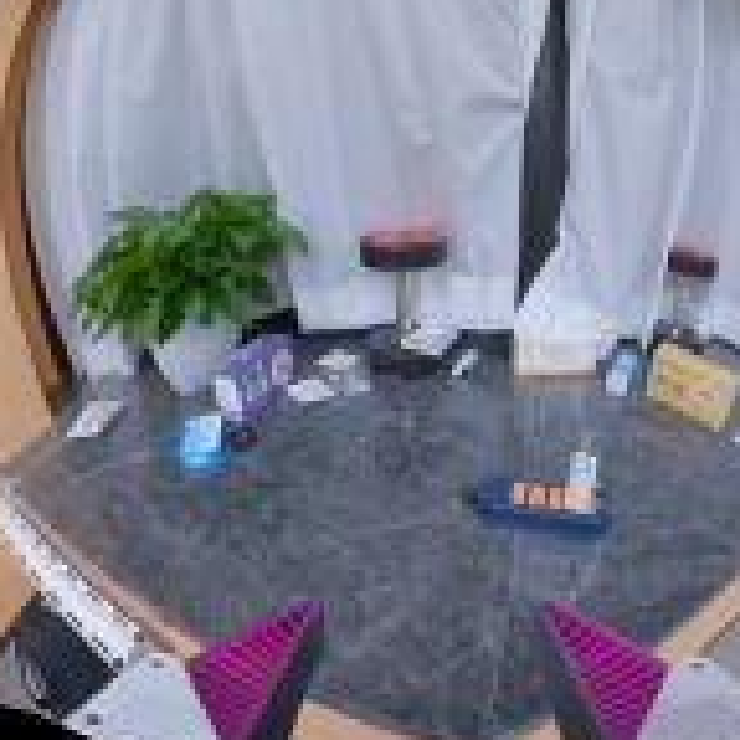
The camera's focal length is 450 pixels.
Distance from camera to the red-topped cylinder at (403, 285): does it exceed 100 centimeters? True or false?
False.

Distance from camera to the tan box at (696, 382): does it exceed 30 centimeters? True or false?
True.

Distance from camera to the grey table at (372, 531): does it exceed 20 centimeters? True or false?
True.

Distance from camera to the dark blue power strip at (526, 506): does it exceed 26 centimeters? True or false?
True.

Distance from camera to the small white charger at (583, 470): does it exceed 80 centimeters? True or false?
False.

